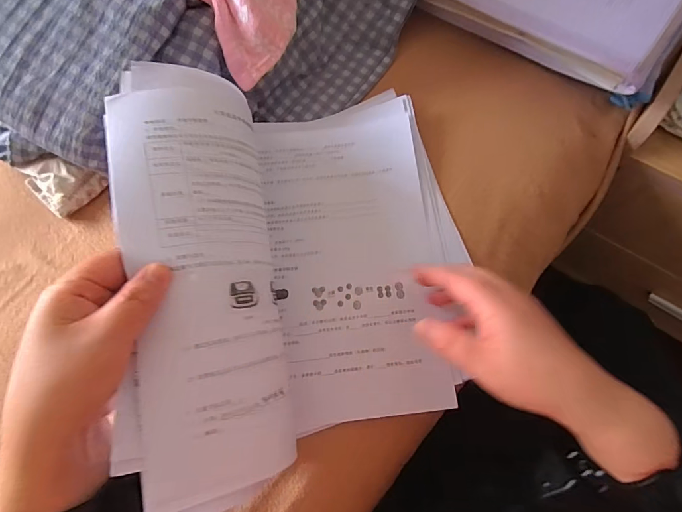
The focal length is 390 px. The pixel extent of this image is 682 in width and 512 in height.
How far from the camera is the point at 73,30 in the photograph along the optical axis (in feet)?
1.094

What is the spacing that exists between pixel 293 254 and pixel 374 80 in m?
0.216

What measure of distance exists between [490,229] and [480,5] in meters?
0.239

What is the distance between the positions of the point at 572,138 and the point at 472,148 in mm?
107

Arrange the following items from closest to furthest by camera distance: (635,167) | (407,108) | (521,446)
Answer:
(521,446) → (407,108) → (635,167)

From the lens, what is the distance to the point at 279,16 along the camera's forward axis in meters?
0.345

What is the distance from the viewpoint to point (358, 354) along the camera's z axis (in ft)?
1.117

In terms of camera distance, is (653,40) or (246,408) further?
(653,40)

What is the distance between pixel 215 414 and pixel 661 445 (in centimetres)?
26.4

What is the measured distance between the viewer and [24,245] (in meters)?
0.404

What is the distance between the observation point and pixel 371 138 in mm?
383

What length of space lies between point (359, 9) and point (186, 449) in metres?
0.441

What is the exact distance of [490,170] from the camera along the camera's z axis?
1.248ft

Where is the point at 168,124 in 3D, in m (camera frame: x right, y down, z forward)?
(-0.124, -0.096, 0.282)

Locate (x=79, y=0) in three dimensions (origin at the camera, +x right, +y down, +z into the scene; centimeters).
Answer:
(-22.4, -21.9, 33.1)

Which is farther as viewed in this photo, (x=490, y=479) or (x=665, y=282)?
(x=665, y=282)

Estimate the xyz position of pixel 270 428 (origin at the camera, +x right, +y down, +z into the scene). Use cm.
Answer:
(-4.5, 11.0, 25.9)

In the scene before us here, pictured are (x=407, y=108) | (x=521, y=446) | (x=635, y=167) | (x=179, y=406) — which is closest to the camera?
(x=179, y=406)

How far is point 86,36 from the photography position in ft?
1.097

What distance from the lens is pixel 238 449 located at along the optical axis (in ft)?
0.811

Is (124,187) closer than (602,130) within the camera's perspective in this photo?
Yes

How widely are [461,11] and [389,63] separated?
3.61 inches

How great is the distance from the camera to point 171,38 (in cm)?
35.3
